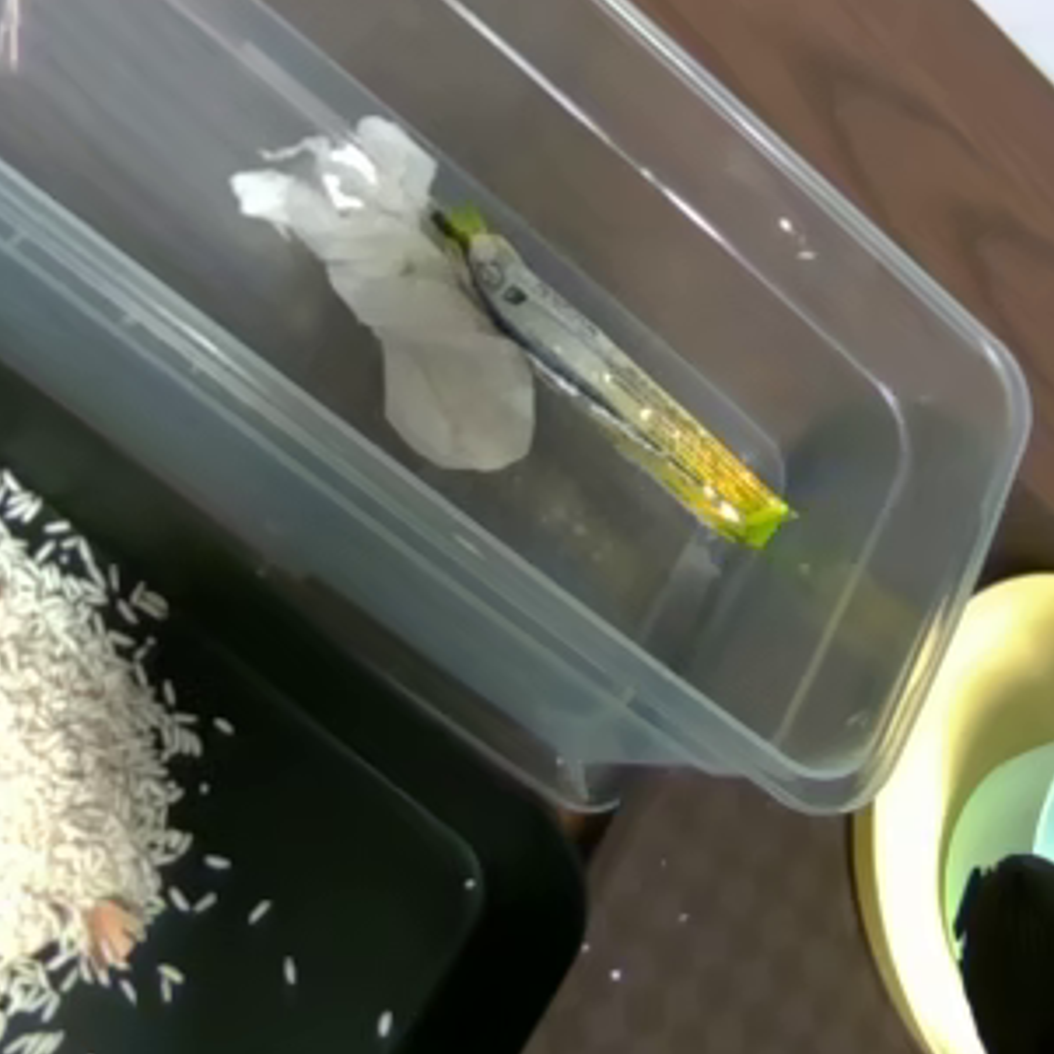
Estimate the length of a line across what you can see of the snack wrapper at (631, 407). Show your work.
Actual size ~ 12.9 cm
Edges: (440, 229), (770, 537)
Size in pixels = sqrt((770 - 440)**2 + (537 - 229)**2) = 451 px
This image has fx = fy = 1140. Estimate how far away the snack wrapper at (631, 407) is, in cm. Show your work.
Depth = focal length * actual size / size in pixels = 1140 * 12.9 / 451 = 32.6 cm
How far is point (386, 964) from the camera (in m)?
0.292
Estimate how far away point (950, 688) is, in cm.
36.7
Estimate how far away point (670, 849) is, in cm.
32.9
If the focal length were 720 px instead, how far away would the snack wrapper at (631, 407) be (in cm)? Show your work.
Depth = focal length * actual size / size in pixels = 720 * 12.9 / 451 = 20.6 cm
